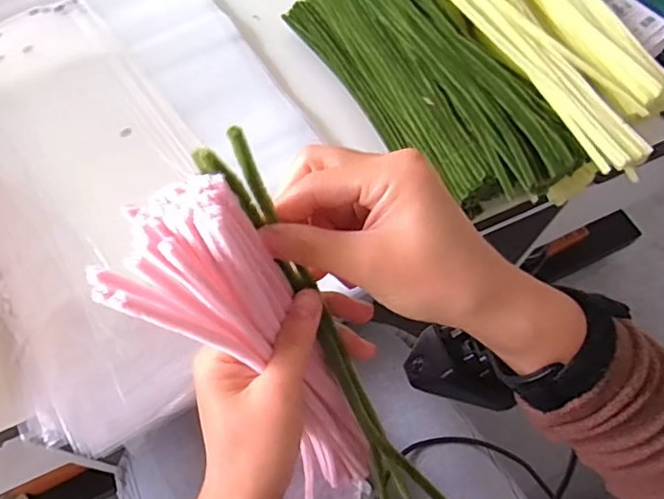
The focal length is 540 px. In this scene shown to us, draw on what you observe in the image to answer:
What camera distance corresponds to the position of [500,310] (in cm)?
23.1

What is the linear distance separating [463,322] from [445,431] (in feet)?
1.027

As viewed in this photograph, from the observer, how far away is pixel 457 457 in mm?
498

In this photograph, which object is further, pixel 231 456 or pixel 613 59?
pixel 613 59

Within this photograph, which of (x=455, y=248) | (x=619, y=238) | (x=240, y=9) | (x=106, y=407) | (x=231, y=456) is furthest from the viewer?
(x=619, y=238)

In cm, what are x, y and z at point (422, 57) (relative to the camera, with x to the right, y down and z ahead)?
(8.3, -17.7, 50.7)

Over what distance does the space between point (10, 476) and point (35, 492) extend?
0.115 meters

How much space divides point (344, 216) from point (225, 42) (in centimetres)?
40.1

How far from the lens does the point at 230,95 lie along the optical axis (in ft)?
1.804

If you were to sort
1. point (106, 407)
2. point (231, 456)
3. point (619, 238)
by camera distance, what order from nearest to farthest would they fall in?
point (231, 456)
point (106, 407)
point (619, 238)

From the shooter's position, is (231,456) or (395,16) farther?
(395,16)

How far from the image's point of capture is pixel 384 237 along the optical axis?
0.223m

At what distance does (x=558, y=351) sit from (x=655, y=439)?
0.275 feet

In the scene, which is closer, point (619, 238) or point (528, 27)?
point (528, 27)

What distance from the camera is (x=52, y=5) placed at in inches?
23.60

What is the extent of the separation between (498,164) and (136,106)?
346 millimetres

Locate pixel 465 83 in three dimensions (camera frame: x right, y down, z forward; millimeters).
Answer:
(115, -143, 475)

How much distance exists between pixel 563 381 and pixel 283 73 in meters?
0.453

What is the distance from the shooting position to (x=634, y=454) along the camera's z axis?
279mm

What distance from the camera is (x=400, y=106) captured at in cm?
51.5

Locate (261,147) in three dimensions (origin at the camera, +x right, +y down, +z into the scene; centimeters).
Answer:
(-6.9, -9.9, 52.9)

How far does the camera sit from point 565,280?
1089 mm

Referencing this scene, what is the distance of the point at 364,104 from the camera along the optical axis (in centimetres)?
53.6
